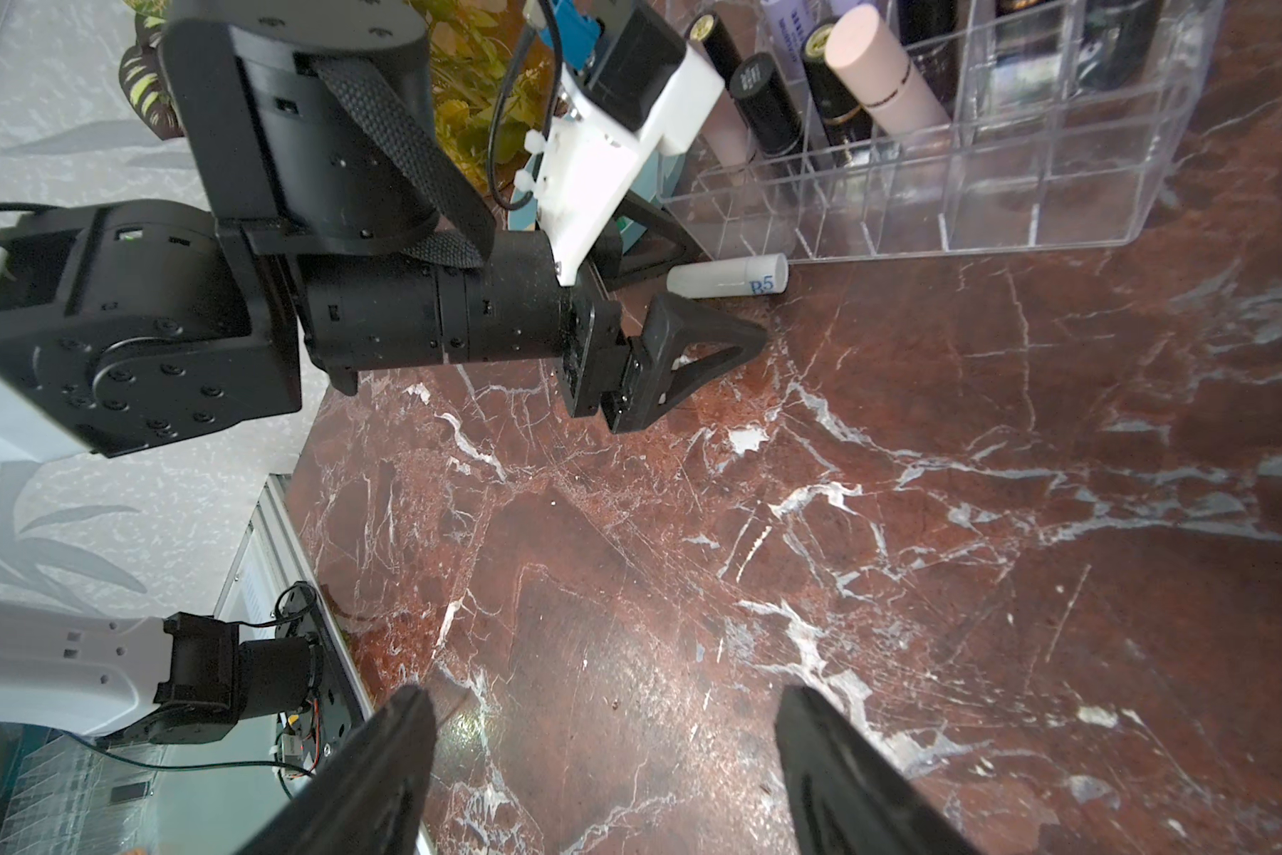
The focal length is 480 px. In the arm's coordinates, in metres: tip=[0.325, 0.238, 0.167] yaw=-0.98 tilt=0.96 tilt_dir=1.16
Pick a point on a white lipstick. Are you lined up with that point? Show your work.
White lipstick: pixel (731, 274)
Going straight down, the gripper lands at: (823, 643)
Error right in the image ≈ -0.022 m
Error up in the image ≈ 0.176 m
Image right, in the arm's axes = (cos(yaw), sin(yaw)) = (cos(-0.98), sin(-0.98)) = (0.557, -0.830)
Image up, in the arm's axes = (-sin(yaw), cos(yaw)) = (0.830, 0.557)
Move = error right × image right + error up × image up = -0.022 × (0.557, -0.830) + 0.176 × (0.830, 0.557) = (0.134, 0.116) m
Goal = tip + move = (0.325, 0.238) + (0.134, 0.116) = (0.459, 0.354) m
Distance to move = √(0.134² + 0.116²) = 0.177 m
Lined up (within 0.02 m)? 0.177 ≥ 0.02, so no
